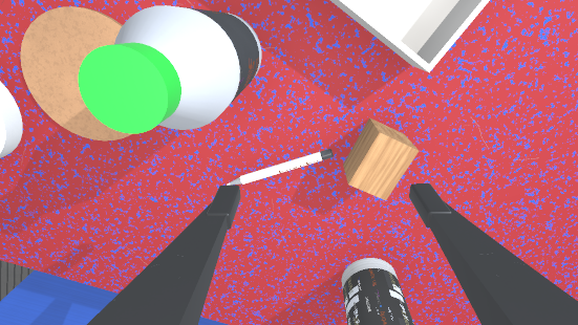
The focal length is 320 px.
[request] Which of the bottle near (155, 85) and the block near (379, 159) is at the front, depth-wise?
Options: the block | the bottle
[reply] the bottle
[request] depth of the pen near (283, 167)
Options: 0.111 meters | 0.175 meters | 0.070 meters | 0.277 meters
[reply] 0.277 meters
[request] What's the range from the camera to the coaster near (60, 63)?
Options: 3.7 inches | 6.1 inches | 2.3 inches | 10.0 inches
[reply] 10.0 inches
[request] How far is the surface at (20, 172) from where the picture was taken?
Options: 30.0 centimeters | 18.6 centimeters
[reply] 30.0 centimeters
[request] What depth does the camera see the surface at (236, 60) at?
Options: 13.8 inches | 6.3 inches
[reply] 6.3 inches
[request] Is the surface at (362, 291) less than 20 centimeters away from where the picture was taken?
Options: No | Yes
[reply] No
